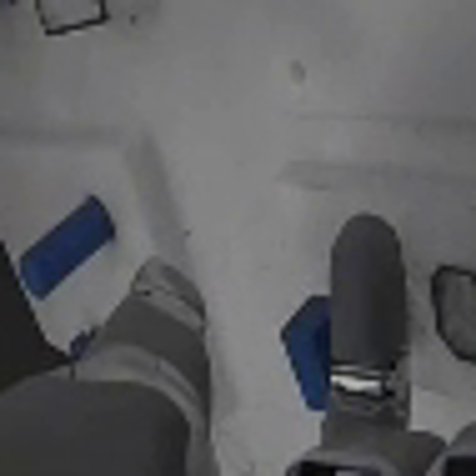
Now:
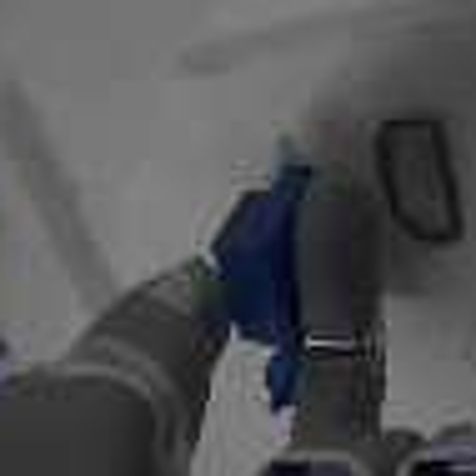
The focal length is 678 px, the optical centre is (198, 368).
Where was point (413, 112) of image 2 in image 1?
[461, 264]
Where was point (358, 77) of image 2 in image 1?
[424, 229]
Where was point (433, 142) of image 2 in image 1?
[473, 289]
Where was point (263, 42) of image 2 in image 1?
[357, 179]
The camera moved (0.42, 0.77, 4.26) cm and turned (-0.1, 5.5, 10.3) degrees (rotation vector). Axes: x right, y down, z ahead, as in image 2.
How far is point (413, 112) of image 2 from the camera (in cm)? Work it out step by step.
Match in image 1: (461, 264)
Lens distortion: too large to triangulate
Estimated depth ≈ 11.5 cm
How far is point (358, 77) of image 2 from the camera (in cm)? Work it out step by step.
Match in image 1: (424, 229)
Lens distortion: too large to triangulate
Estimated depth ≈ 11.7 cm
